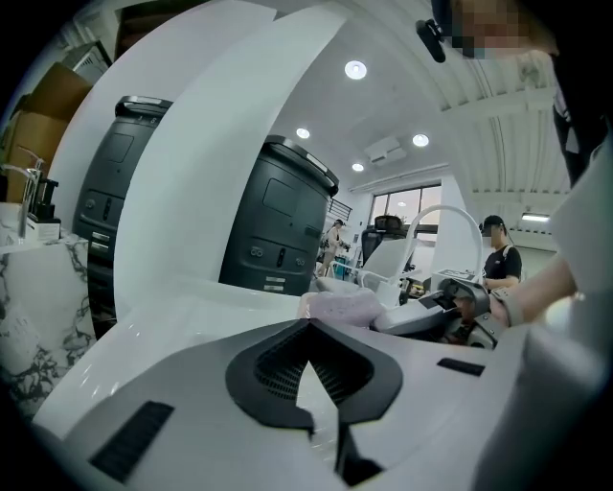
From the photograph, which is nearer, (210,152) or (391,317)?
(391,317)

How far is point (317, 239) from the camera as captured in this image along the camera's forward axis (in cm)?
76.7

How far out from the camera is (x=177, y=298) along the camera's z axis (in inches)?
6.42

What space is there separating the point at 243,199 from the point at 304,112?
543.8cm

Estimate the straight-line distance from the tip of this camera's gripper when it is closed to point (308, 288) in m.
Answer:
0.701

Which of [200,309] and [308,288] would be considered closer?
[200,309]

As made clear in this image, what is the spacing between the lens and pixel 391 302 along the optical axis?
1.015 feet

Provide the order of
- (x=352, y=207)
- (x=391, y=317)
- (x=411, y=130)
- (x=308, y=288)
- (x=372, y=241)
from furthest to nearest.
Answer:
(x=352, y=207), (x=411, y=130), (x=372, y=241), (x=308, y=288), (x=391, y=317)

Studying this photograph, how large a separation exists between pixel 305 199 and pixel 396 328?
25.37 inches

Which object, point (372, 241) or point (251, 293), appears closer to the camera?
point (251, 293)

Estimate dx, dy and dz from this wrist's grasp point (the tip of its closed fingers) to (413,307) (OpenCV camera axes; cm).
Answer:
(9.5, 0.6, 0.5)

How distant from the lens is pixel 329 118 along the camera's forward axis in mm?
3914

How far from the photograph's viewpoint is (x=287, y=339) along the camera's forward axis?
0.078 meters

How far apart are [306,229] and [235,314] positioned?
1.819ft

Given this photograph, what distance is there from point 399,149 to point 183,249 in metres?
6.470

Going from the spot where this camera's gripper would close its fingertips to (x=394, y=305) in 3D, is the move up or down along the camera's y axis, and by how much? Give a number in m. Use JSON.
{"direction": "down", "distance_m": 0.095}

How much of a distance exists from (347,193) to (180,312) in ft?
25.542

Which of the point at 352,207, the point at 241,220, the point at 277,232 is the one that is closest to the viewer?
the point at 241,220

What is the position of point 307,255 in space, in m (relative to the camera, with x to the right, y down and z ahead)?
(0.003, 0.050, 0.736)

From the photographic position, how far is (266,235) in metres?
0.576

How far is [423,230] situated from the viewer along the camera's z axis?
4.290m

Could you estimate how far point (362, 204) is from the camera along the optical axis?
698.3cm

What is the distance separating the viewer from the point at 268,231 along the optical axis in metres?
0.579

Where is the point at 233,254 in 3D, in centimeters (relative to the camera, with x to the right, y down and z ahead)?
(-28.0, 3.3, 50.8)

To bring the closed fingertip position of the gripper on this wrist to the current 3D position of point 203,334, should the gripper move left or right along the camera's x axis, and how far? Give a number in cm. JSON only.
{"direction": "left", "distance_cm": 12.7}

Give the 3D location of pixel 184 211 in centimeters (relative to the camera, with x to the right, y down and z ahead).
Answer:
(-20.9, -5.8, 19.8)

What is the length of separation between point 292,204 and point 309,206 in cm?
10.3
